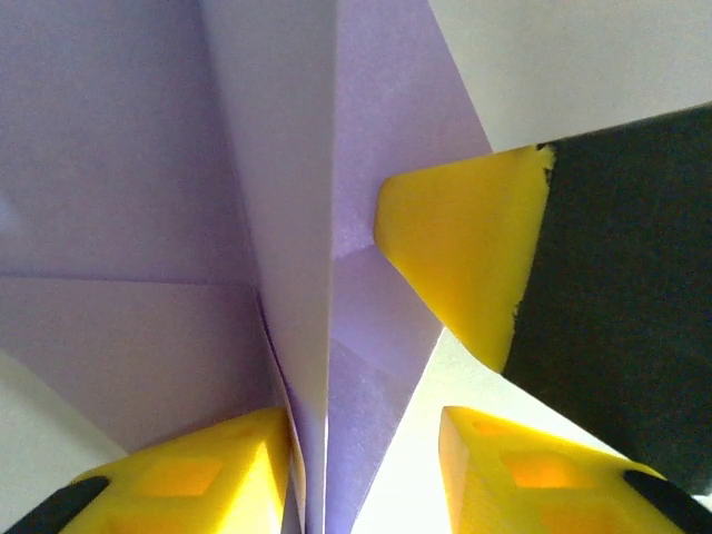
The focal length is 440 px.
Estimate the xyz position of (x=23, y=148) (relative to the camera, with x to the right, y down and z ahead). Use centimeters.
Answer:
(-5.7, -2.0, 7.4)

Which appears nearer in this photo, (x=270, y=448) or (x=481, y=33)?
(x=270, y=448)

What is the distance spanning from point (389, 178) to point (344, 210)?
0.01 meters

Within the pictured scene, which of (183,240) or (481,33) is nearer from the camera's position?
(183,240)

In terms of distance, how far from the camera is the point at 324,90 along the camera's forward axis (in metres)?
0.08

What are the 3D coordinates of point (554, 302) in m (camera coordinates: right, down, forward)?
(0.029, 0.005, 0.063)

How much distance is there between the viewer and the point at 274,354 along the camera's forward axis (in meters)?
0.10

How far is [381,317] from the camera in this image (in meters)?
0.09

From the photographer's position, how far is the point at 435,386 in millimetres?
139

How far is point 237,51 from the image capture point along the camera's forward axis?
0.266ft

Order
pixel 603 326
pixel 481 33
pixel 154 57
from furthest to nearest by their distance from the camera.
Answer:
pixel 481 33, pixel 154 57, pixel 603 326

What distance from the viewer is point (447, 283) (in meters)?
0.07

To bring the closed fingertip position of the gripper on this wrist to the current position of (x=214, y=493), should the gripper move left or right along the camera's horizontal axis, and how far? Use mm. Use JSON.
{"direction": "left", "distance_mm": 21}

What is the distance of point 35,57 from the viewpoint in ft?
0.24

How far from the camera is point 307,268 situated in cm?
8.6

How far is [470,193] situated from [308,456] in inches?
2.50

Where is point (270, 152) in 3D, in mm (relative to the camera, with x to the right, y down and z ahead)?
(-16, -22, 83)

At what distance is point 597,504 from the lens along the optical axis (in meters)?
0.06

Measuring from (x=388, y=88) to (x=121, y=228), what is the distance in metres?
0.06

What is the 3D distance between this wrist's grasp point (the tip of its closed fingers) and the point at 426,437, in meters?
0.06

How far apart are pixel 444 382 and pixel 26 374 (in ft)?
0.36

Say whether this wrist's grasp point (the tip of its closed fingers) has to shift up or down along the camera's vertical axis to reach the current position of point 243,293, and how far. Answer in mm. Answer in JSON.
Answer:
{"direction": "up", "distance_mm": 29}

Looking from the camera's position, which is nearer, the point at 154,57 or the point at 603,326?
the point at 603,326

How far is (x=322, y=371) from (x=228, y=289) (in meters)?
0.03

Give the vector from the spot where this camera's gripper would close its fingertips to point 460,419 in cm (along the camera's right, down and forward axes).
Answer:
(1.8, -0.6, -1.2)

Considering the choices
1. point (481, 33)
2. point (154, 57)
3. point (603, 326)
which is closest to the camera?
point (603, 326)

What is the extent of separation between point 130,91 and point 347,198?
45 mm
